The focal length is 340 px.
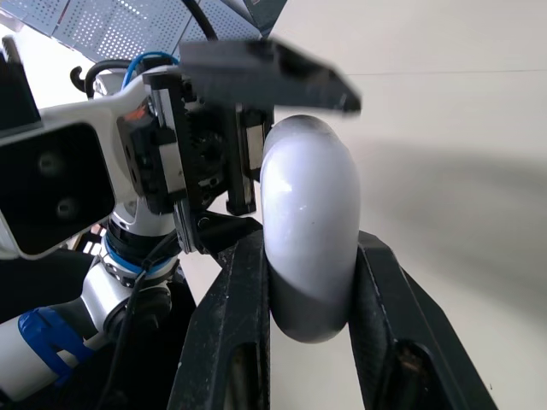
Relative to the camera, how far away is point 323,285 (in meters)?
0.070

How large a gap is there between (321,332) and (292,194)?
0.032m

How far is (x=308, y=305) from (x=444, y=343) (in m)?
0.027

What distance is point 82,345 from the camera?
289mm

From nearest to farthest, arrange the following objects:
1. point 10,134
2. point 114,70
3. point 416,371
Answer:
point 416,371 → point 10,134 → point 114,70

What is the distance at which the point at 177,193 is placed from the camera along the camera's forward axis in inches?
5.32

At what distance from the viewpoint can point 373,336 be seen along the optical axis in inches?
2.53

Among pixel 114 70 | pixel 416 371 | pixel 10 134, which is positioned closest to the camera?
pixel 416 371

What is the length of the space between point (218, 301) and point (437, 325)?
41 mm

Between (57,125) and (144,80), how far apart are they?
0.037 m

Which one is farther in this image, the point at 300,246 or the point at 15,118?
the point at 15,118

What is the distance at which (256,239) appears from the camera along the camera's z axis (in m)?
0.081

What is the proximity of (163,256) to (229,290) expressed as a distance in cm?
22.0

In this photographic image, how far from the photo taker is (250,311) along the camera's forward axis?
0.061m

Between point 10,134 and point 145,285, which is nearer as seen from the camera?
point 10,134

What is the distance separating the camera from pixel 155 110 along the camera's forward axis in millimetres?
127

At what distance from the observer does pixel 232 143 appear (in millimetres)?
134

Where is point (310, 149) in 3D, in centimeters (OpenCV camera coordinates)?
(0.7, -1.2, 7.1)

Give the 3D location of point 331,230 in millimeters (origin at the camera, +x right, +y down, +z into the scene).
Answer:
(11, 5, 68)

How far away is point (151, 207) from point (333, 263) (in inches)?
3.77

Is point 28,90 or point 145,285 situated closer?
point 28,90

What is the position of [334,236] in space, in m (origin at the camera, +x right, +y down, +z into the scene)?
(0.012, 0.006, 0.069)

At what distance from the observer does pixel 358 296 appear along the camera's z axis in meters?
0.073
